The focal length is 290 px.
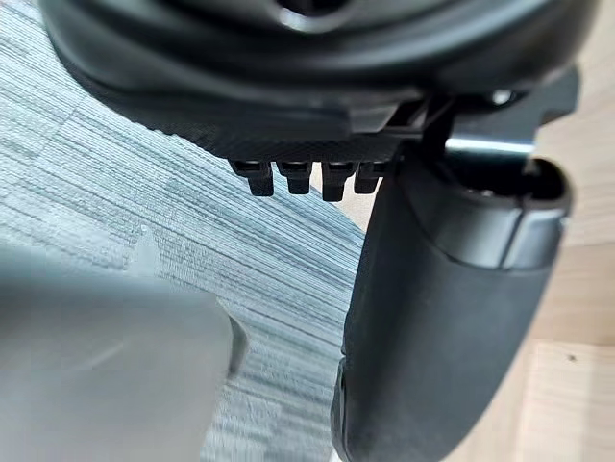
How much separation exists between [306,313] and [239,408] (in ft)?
0.59

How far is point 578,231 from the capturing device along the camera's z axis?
30.0 centimetres

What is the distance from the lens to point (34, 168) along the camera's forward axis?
399 mm

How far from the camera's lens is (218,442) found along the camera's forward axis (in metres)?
0.43

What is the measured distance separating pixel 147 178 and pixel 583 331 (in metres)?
0.75

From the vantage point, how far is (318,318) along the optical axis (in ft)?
1.72

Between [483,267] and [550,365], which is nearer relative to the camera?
[483,267]

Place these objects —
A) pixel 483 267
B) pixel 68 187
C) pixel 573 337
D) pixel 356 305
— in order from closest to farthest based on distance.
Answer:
pixel 483 267
pixel 356 305
pixel 68 187
pixel 573 337

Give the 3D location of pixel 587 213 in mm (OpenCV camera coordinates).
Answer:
(261, -31, 278)

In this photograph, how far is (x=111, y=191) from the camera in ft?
1.42

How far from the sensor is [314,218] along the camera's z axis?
55.3 cm

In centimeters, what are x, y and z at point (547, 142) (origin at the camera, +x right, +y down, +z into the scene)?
(19.7, -8.9, 24.8)

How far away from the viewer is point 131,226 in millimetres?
435

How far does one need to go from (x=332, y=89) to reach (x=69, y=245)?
50.3cm

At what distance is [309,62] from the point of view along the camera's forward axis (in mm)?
41

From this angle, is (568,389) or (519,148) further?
(568,389)

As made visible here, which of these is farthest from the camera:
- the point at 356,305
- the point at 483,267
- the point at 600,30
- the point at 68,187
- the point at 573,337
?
the point at 573,337

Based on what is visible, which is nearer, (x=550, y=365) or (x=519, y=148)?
(x=519, y=148)

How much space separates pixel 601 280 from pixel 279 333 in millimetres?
448

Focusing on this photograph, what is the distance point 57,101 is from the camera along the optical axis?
1.383 ft

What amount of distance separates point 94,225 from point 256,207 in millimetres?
237

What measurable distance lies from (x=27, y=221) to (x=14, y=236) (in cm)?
2.4

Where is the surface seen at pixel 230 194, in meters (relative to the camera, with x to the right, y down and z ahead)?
(-0.156, -0.088, 0.499)
